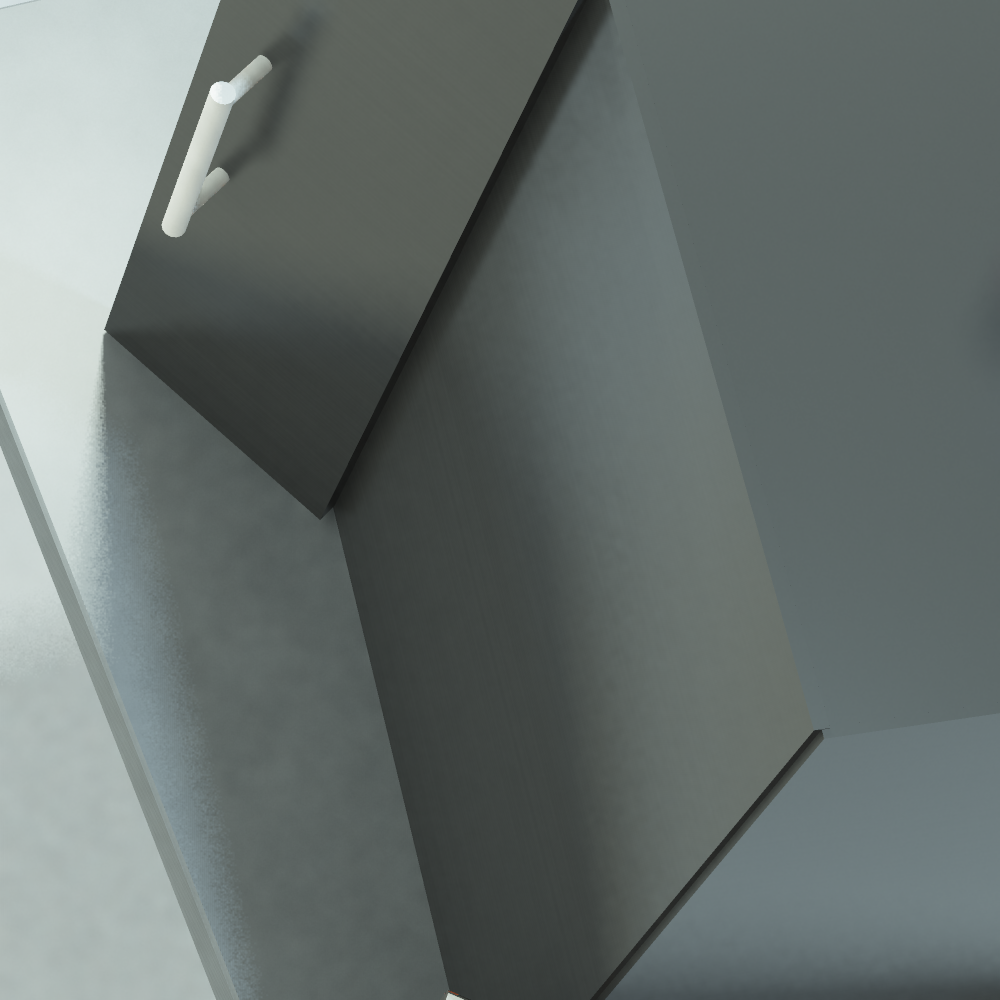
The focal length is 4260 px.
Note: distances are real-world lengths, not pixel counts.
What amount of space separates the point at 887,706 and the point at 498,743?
1.182 feet

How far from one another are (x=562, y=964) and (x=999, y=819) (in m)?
0.233

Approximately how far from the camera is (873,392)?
156.0cm

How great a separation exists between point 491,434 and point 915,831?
0.916 ft

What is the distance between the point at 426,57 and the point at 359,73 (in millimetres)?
49

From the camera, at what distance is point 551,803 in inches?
70.07

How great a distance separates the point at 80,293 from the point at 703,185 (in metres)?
0.551

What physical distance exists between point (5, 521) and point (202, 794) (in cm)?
89.8

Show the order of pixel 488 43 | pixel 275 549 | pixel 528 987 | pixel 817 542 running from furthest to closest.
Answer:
1. pixel 275 549
2. pixel 528 987
3. pixel 488 43
4. pixel 817 542

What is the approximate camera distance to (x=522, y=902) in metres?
1.833

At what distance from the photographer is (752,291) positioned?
156.6 cm

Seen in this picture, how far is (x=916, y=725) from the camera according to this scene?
1.507 m

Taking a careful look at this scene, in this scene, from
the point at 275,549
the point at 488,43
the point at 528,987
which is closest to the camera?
the point at 488,43

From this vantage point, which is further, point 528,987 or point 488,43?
point 528,987

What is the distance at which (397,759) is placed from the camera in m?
1.986

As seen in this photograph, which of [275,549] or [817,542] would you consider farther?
[275,549]

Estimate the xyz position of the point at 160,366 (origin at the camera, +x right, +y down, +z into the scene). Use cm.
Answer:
(-16.2, -6.4, 203.4)

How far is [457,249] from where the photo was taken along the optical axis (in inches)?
70.70

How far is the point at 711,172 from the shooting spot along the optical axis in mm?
1583

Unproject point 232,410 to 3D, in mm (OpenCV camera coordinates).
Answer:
(-127, -42, 2015)

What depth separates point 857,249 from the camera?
1.584 m

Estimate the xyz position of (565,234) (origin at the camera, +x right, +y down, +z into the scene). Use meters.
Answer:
(0.026, -0.105, 1.681)
